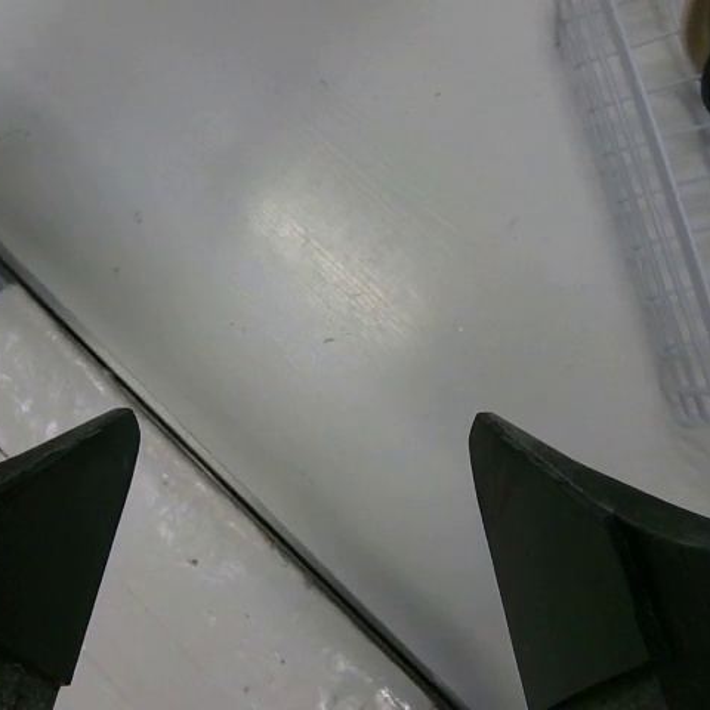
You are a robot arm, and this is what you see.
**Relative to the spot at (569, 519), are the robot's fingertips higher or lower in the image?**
Higher.

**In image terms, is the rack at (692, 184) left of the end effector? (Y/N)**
N.

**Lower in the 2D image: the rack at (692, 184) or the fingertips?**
The fingertips.

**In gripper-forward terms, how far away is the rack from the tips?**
23 cm.

